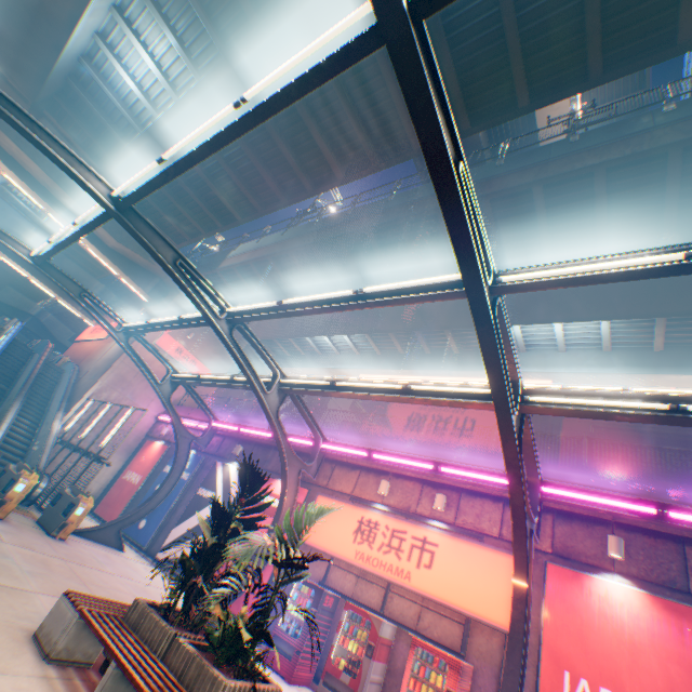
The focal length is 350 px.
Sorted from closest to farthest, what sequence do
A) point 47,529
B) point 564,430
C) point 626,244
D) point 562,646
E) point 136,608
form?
point 136,608 → point 562,646 → point 47,529 → point 626,244 → point 564,430

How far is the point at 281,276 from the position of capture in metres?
21.2

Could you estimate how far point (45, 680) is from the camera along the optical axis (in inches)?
169

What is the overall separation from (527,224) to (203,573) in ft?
48.1

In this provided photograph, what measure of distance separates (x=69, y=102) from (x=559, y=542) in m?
26.9

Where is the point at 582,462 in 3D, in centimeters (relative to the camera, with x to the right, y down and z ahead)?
(666, 328, 976)

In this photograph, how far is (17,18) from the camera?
1302 centimetres

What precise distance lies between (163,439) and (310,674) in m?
15.5

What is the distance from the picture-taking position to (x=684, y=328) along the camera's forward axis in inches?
547

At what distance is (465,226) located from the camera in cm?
461

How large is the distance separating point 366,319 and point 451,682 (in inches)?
575

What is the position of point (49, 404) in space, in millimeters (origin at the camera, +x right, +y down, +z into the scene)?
(-16634, 3302, 19391)

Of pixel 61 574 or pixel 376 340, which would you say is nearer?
pixel 61 574

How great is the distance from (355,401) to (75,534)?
39.8 meters

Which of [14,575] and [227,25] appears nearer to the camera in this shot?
[14,575]

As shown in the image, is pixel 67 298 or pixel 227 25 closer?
pixel 227 25

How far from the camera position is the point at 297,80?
13.7 feet

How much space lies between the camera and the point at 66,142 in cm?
1919

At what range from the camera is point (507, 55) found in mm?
9633

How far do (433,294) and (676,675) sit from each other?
826 centimetres

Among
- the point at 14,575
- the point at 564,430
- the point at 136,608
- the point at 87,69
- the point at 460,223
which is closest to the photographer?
the point at 460,223

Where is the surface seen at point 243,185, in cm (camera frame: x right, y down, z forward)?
(-502, -789, 1700)

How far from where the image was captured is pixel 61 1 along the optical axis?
39.0ft
